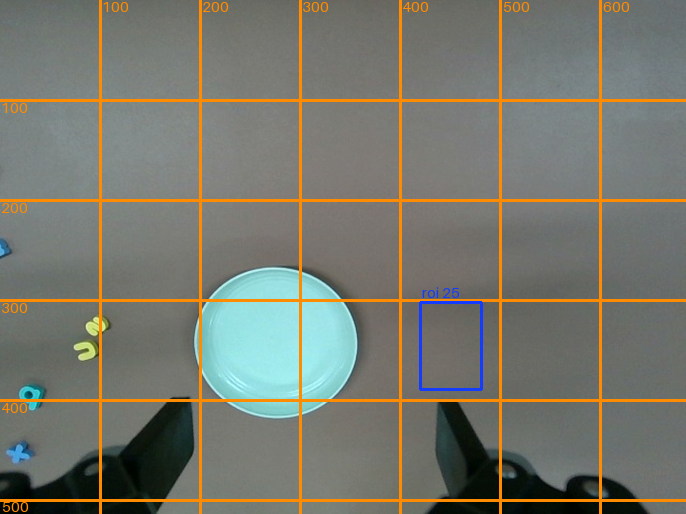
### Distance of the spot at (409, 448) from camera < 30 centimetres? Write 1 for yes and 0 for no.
0

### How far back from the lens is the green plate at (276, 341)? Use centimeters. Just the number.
53.0

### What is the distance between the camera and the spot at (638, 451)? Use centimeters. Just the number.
58.4

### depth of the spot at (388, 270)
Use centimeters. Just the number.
51.7

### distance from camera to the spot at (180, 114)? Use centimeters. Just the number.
47.0

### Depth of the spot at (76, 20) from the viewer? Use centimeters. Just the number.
44.7

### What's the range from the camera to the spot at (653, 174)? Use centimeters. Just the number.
49.9

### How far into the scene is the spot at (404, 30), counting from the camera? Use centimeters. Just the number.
45.7

